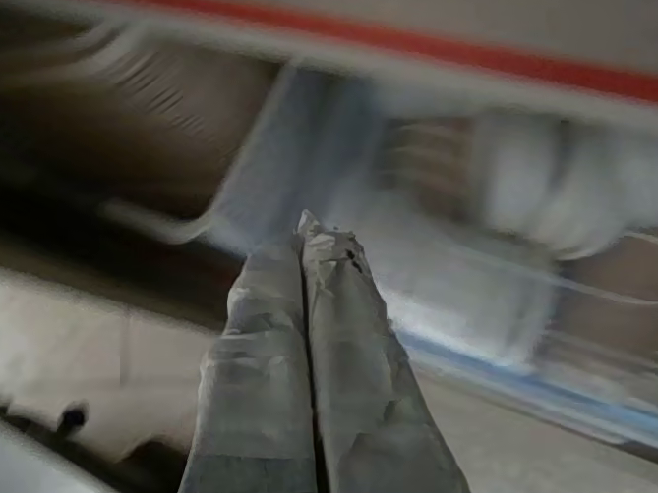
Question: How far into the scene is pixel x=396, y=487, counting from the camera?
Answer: 7.7cm.

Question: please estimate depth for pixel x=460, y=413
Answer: 64.8cm.

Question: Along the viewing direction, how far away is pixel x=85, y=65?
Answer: 35.5cm.

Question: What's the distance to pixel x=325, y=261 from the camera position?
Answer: 11.9cm.

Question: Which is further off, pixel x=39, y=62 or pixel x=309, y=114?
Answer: Pixel x=309, y=114.

